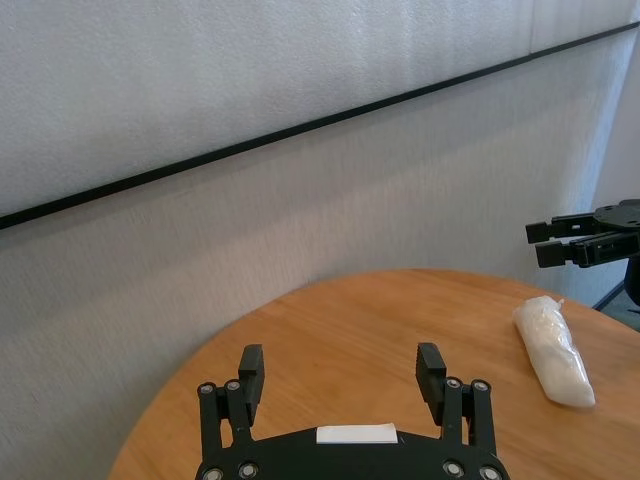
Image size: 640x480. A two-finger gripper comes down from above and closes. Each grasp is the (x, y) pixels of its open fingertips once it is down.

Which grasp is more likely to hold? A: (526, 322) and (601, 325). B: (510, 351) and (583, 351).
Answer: B

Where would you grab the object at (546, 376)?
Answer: [[507, 348], [585, 348]]

